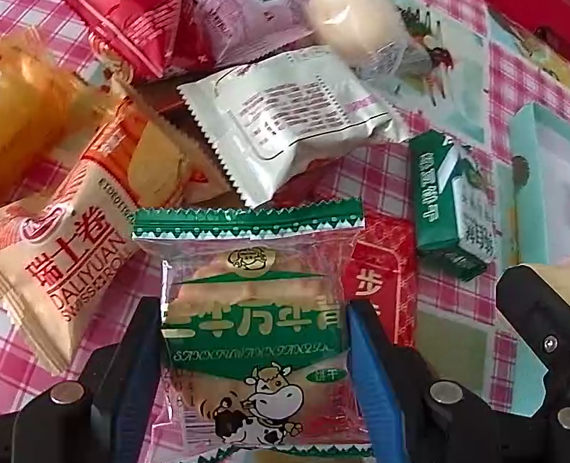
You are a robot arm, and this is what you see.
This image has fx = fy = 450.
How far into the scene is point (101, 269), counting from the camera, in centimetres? about 14.0 cm
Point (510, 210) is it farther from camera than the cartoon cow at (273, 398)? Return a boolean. true
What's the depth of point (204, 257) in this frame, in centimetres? about 11.6 cm
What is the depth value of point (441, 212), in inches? about 8.1 in
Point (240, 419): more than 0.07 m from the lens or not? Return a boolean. true
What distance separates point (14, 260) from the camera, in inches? about 4.9 in
